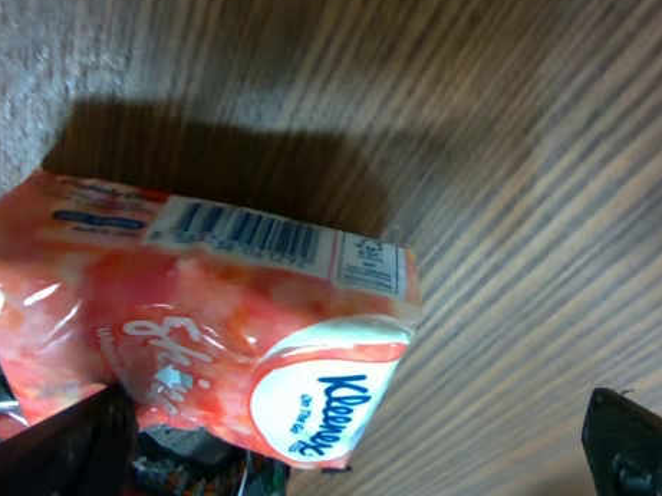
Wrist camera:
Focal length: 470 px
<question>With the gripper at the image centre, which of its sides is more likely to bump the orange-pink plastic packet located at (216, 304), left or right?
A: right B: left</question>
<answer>B</answer>
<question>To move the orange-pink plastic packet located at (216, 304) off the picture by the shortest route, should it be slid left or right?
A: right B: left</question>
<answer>B</answer>
